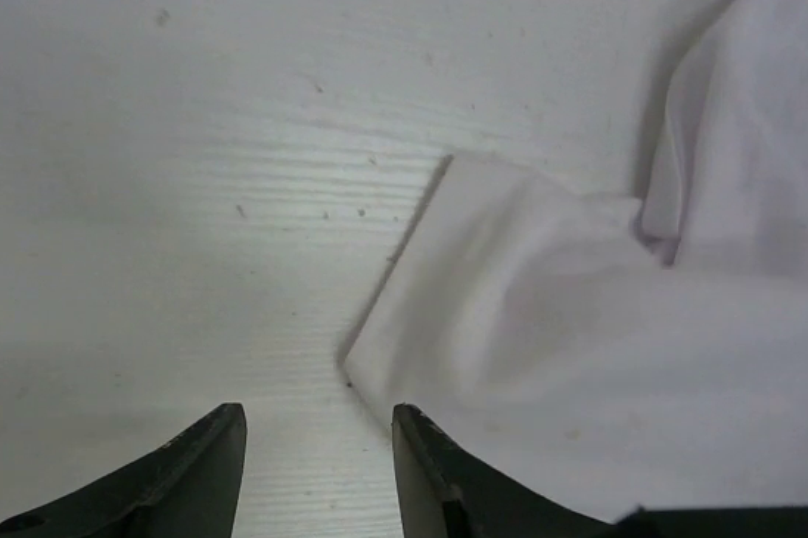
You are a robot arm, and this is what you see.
Lateral shift needed to align the end effector with the white fabric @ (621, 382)? Round it.
5 inches right.
How far should the end effector advance along its axis to be level with the white fabric? Round it.
3 inches.
